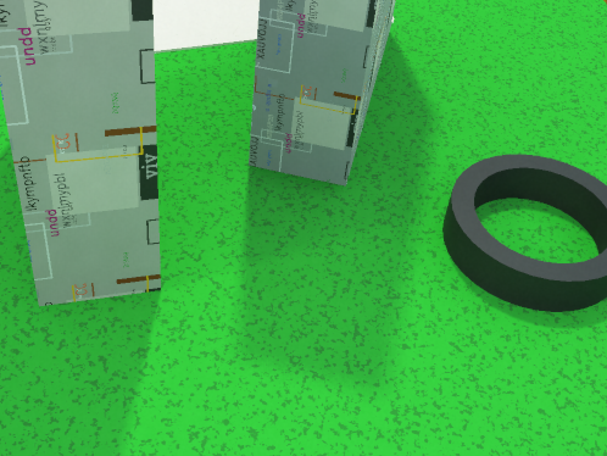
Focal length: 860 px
depth from camera for the box at <78, 94>
Reply in plain English. -> 34.8 cm.
depth from camera for the point at <116, 151>
Reply in plain English. -> 37.3 cm.
depth from camera for the point at <306, 140>
Reply in plain English. -> 49.6 cm.
depth from camera for the point at <583, 359>
Reply in plain English. -> 43.9 cm.
depth from camera for the point at <276, 262>
Reply in plain English. -> 46.6 cm.
depth from camera for the point at <28, 88>
Reply in plain English. -> 34.0 cm.
The point at <433, 260> is how far from the camera? Reply in plain English. -> About 47.9 cm from the camera.
From the box at <78, 94>, how far is the point at <306, 140>? Reply in plain English. -> It comes to 17.5 cm.
